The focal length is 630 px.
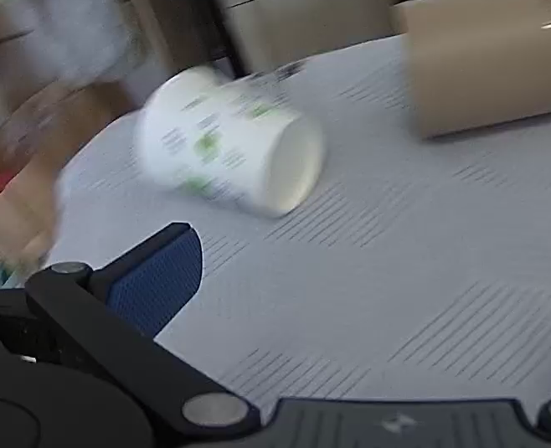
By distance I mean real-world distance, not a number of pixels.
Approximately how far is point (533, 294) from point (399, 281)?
62 millimetres

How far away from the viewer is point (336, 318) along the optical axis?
28.3 cm

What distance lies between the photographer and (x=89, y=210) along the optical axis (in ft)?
1.274

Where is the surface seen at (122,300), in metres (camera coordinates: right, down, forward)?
(-0.028, 0.015, 0.114)

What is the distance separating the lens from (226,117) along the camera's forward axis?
0.321 metres

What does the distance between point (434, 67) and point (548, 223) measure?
0.317ft

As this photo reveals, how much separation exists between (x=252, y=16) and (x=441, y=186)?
2.638ft

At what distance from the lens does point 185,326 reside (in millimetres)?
308

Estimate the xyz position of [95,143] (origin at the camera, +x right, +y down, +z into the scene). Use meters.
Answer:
(-0.133, -0.054, 0.445)

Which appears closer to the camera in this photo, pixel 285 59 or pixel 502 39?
pixel 502 39

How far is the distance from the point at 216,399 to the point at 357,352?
0.204m

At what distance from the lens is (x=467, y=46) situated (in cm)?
29.2

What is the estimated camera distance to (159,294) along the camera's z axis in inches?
5.01

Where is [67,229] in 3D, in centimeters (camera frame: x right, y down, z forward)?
(-13.1, 0.8, 38.1)

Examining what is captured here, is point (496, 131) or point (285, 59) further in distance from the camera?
point (285, 59)

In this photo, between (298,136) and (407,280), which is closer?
(407,280)

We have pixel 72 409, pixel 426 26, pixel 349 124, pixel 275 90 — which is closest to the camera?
pixel 72 409

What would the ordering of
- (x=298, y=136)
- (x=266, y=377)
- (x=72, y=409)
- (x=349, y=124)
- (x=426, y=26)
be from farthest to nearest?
(x=349, y=124) → (x=298, y=136) → (x=426, y=26) → (x=266, y=377) → (x=72, y=409)

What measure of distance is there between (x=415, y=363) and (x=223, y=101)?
16.8 cm

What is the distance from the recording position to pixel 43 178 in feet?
3.163

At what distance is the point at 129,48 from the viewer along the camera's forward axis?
42.27 inches

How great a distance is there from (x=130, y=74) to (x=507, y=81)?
3.392 ft

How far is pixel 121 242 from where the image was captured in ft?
1.188
